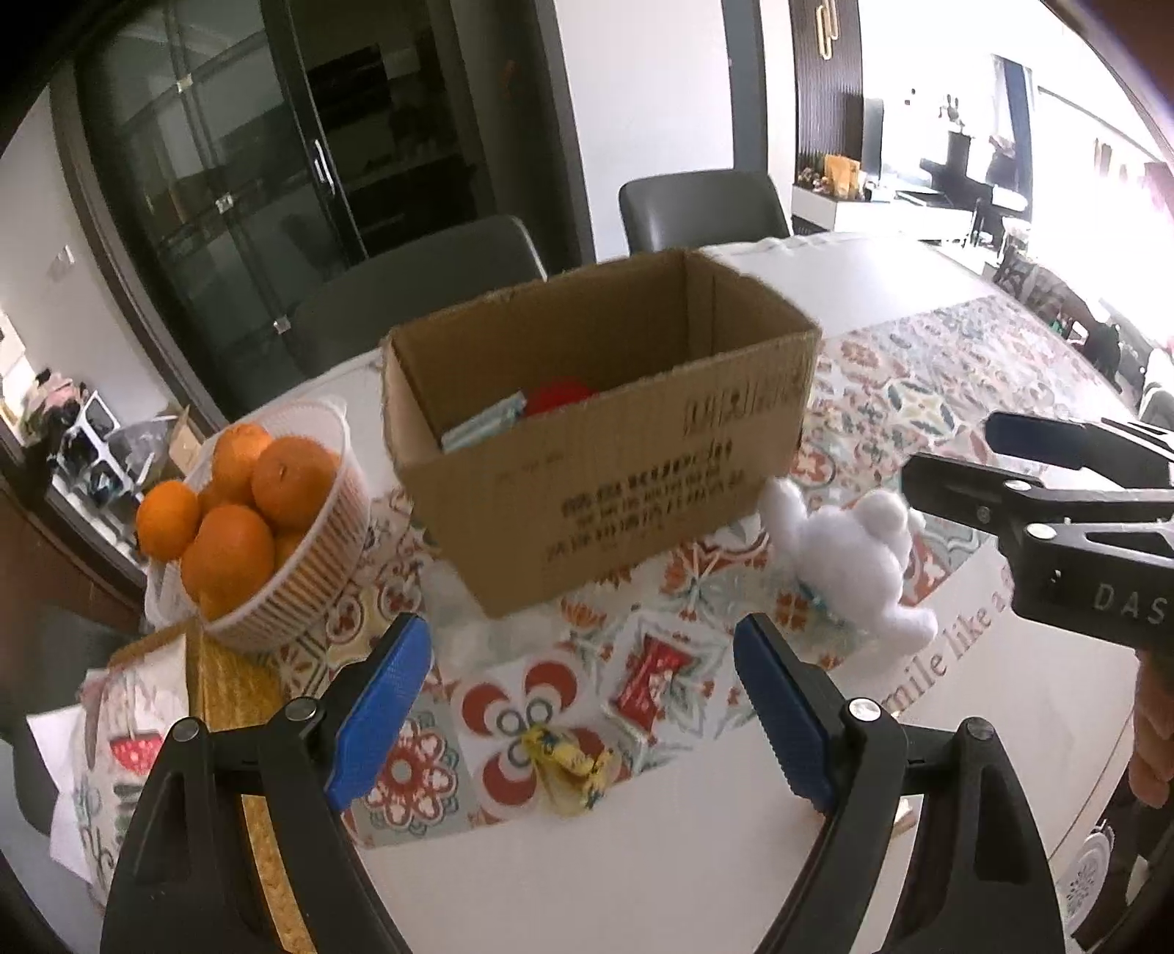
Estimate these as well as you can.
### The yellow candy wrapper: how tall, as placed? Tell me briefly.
The yellow candy wrapper stands 3 cm high.

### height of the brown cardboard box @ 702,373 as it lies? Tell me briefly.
The brown cardboard box @ 702,373 stands 15 cm high.

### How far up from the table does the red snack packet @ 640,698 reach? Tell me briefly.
The red snack packet @ 640,698 stands 2 cm high.

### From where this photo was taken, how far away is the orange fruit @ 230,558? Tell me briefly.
The orange fruit @ 230,558 is at a depth of 23 cm.

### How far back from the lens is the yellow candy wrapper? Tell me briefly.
The camera sees the yellow candy wrapper at a depth of 21 cm.

